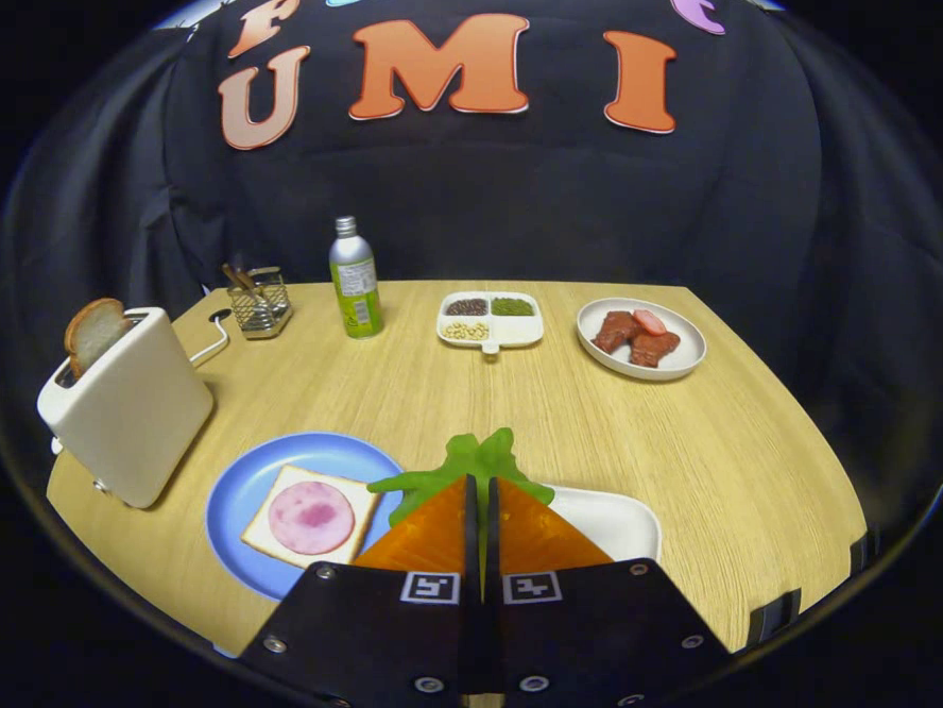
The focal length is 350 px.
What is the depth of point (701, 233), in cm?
63.5
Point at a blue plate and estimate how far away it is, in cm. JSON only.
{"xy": [330, 454], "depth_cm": 28.5}
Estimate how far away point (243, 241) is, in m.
0.744
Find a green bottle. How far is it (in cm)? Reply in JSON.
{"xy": [349, 254], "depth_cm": 42.7}
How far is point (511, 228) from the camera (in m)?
0.680
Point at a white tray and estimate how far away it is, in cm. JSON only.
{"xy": [514, 329], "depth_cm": 49.6}
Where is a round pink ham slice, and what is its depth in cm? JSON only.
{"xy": [311, 520], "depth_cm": 21.1}
